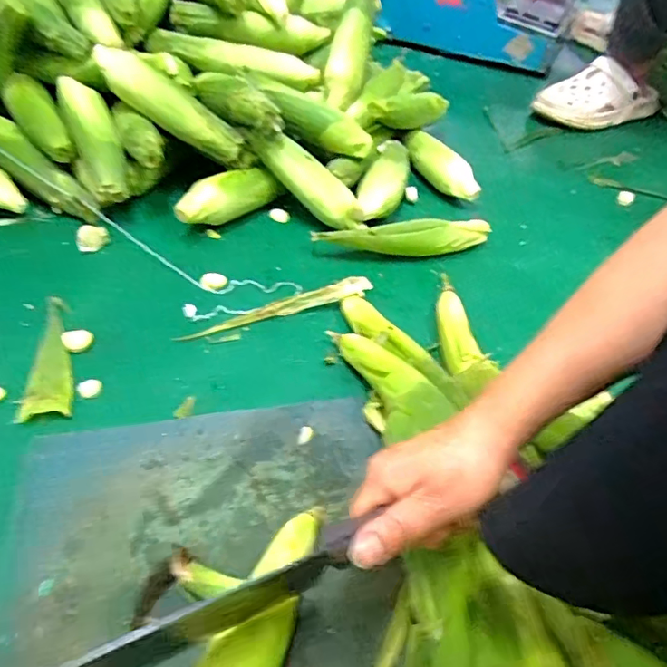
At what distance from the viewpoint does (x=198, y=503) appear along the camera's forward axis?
17.23 inches

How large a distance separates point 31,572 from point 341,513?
0.24 metres

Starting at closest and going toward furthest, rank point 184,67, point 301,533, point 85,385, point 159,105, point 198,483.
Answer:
point 301,533
point 198,483
point 85,385
point 159,105
point 184,67

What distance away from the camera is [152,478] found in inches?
17.61

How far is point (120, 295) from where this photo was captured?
2.059 ft

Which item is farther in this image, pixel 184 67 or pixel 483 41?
pixel 483 41

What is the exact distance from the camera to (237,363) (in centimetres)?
56.6

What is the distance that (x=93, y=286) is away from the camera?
633 millimetres

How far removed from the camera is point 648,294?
0.30 m

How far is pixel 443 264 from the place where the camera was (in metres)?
0.71

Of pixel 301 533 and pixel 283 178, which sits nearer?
pixel 301 533

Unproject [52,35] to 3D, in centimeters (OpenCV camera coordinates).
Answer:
(-39.1, -41.4, 73.0)

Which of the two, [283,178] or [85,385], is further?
[283,178]

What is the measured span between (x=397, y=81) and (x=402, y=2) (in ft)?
1.63

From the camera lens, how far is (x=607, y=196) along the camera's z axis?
2.869 feet

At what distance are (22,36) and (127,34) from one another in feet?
0.46

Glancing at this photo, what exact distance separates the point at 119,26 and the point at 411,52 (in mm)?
818

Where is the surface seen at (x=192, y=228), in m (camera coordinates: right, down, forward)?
(-0.193, -0.143, 0.719)

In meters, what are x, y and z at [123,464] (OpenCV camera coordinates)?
(-0.182, 0.113, 0.455)

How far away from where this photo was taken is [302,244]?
0.73m

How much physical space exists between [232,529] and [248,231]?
434 millimetres

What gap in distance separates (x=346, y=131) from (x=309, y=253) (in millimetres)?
205

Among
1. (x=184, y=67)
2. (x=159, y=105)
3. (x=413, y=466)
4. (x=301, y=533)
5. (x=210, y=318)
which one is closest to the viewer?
(x=413, y=466)
